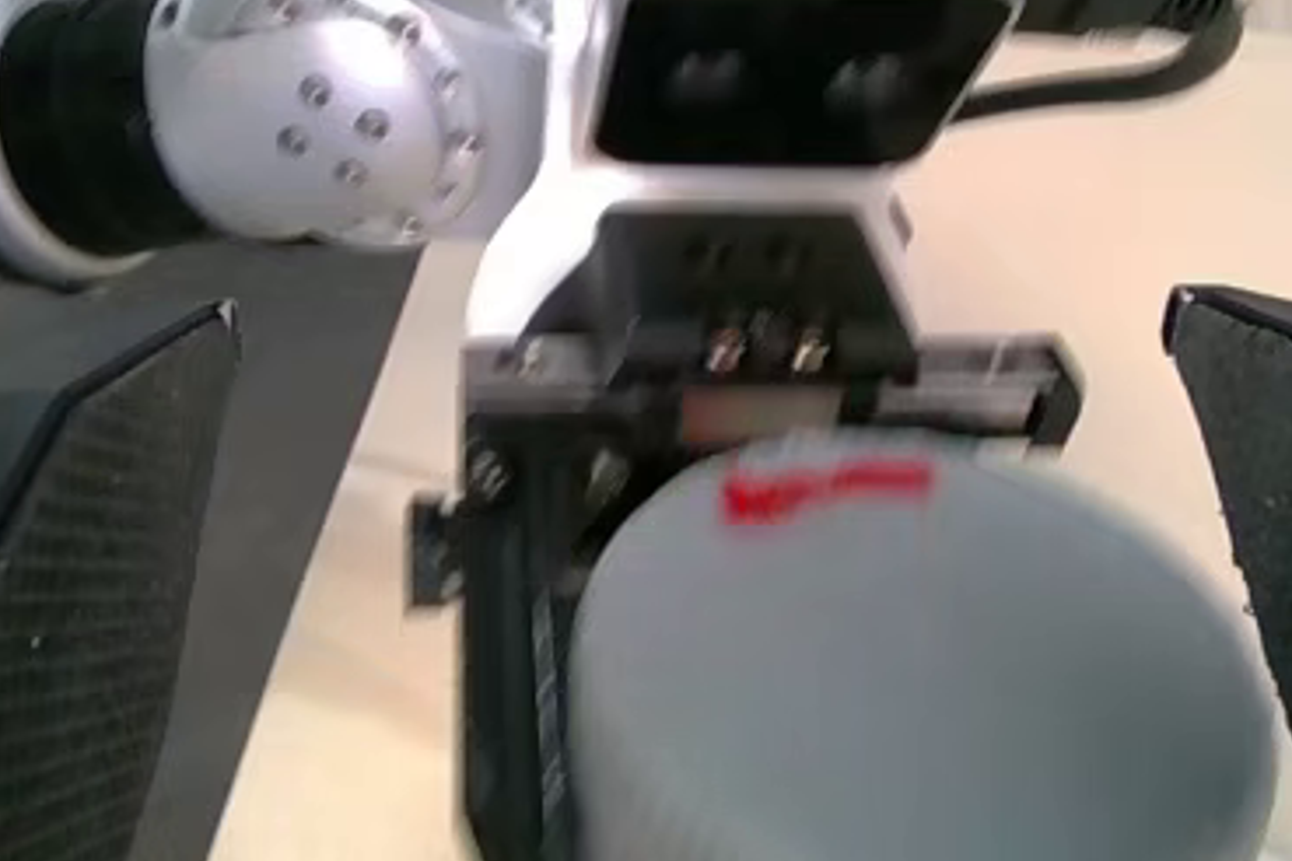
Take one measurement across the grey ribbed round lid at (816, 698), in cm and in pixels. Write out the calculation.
Physical span ≈ 4.7 cm
Endpoints: (572, 675), (1269, 743)
Span in the image = sqrt((1269 - 572)^2 + (743 - 675)^2) = 700 px
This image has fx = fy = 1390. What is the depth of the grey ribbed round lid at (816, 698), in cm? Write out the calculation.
Depth = focal length * physical span / span in the image = 1390 * 4.7 / 700 = 9.3 cm
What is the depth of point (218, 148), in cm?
26.2
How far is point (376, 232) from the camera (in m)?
0.275
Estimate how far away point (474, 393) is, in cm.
16.2
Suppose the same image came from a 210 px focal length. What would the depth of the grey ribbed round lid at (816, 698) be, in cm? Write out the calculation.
Depth = focal length * physical span / span in the image = 210 * 4.7 / 700 = 1.4 cm
